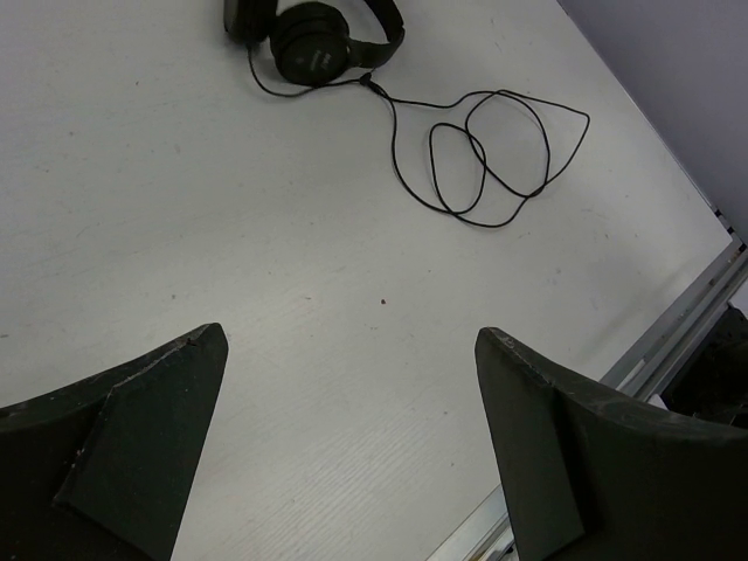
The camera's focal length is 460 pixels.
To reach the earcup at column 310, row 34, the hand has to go left.
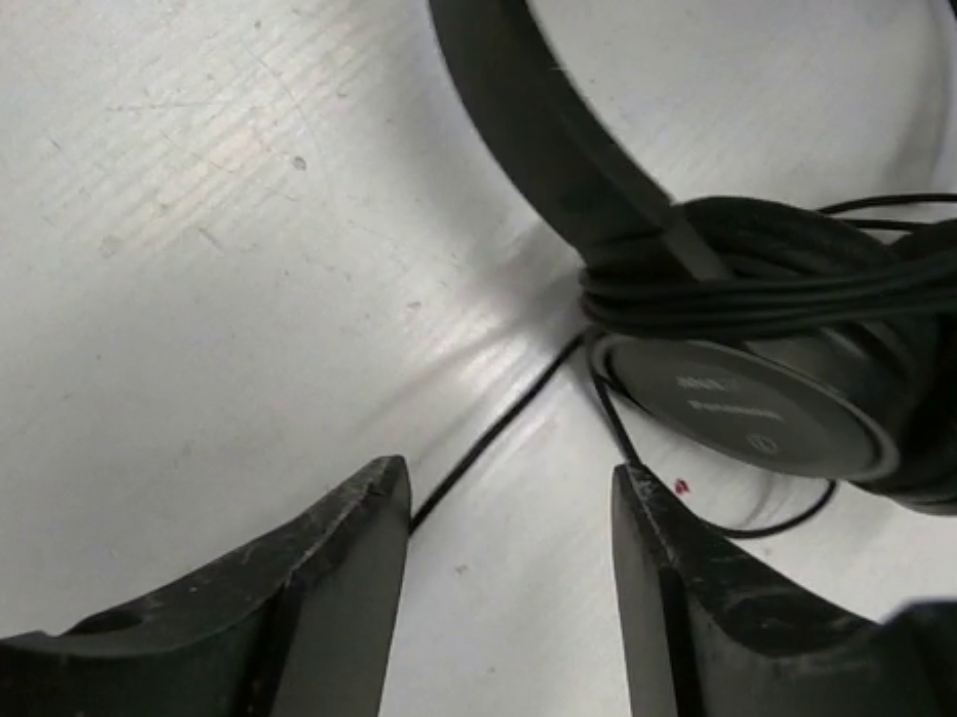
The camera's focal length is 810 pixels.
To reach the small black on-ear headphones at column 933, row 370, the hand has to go right.
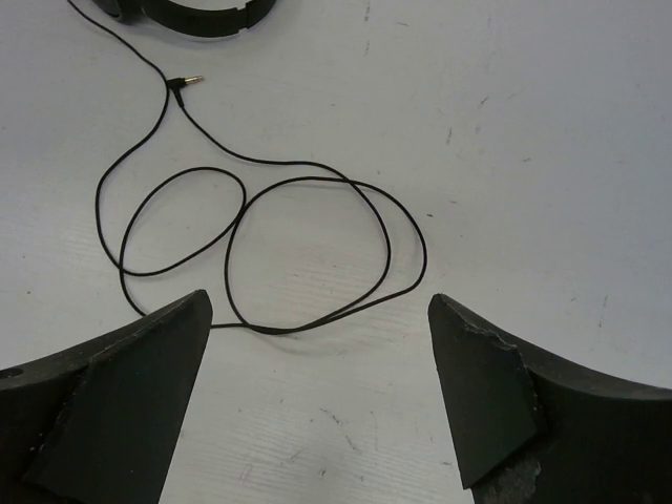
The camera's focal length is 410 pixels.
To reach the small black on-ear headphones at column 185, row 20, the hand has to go left.
